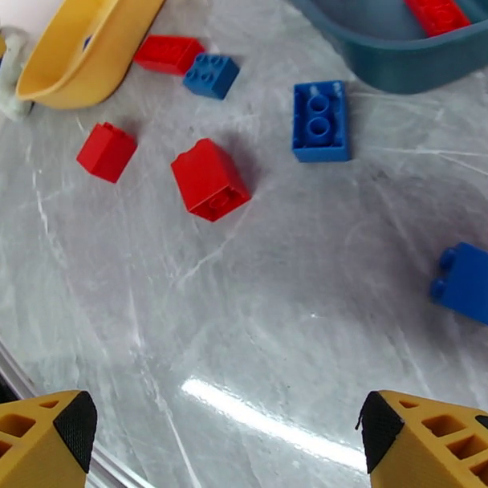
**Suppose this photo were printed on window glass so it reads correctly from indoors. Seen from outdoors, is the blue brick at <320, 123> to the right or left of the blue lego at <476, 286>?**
right

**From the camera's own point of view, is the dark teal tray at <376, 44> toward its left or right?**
right

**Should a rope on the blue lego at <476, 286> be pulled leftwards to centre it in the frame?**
yes

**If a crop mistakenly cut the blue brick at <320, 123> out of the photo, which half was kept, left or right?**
left

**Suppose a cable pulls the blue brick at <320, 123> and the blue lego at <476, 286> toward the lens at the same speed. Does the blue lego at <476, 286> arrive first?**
yes

